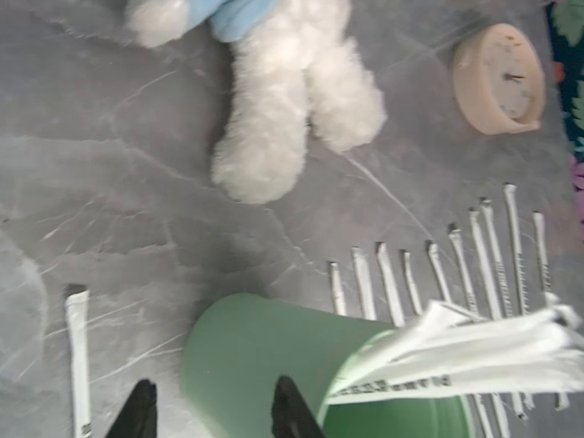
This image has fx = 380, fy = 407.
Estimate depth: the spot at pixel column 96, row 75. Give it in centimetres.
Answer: roughly 25.7 cm
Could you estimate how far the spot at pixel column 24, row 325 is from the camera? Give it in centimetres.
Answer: roughly 22.6 cm
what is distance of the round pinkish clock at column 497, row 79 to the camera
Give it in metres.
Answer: roughly 0.500 m
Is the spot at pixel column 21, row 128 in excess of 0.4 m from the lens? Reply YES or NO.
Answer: NO
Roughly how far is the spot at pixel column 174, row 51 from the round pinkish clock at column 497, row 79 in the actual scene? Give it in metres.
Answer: roughly 0.401 m
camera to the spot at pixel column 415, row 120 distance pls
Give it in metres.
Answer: roughly 0.459 m
